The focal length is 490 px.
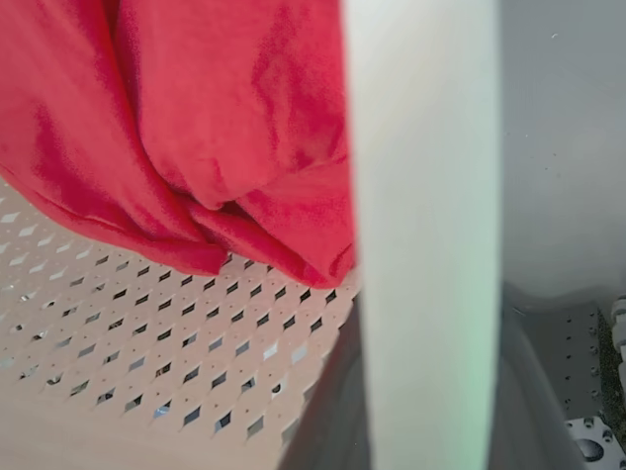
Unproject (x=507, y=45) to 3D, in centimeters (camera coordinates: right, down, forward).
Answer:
(14.7, -14.7, 34.9)

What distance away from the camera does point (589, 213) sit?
0.37 meters

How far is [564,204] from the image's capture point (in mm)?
380

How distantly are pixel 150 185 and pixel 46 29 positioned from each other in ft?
0.20

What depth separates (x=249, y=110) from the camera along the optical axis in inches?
6.99

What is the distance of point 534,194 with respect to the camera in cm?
39.0

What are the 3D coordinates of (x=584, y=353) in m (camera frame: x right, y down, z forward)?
(0.213, 0.096, 0.356)

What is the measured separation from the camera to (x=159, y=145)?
0.643ft

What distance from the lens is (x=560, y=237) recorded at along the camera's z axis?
39.5 cm

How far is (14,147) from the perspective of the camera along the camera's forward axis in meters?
0.21

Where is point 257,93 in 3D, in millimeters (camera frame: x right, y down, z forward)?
(-19, -49, 174)

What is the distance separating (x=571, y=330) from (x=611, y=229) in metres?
0.09

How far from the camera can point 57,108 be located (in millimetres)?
205

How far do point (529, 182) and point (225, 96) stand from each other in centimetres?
29.7

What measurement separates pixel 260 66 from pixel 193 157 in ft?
0.14

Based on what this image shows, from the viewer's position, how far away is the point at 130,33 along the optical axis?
0.620 ft
